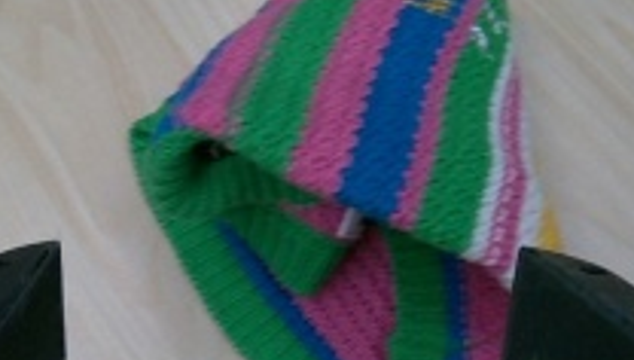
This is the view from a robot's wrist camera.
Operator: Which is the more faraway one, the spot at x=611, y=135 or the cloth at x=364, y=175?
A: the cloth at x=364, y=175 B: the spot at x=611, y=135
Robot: B
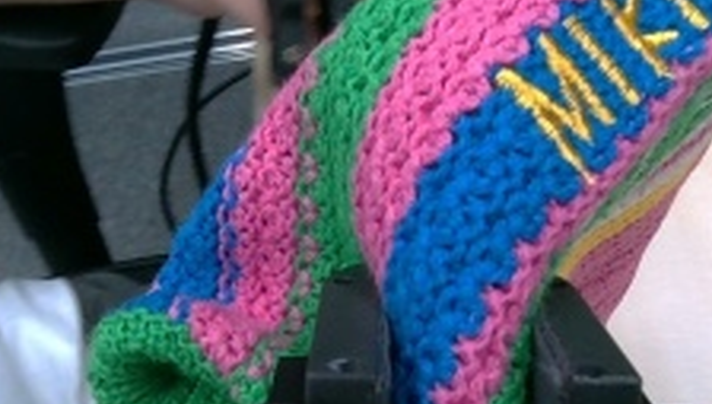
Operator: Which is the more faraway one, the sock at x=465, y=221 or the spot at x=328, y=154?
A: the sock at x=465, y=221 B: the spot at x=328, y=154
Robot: B
